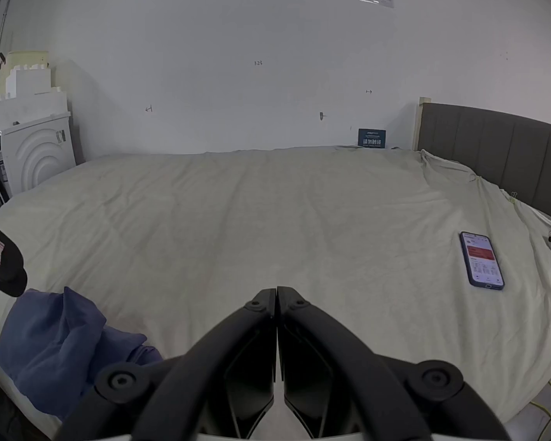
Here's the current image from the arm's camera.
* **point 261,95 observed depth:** 101.9 cm.
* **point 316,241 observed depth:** 39.4 cm.
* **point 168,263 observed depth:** 33.8 cm.
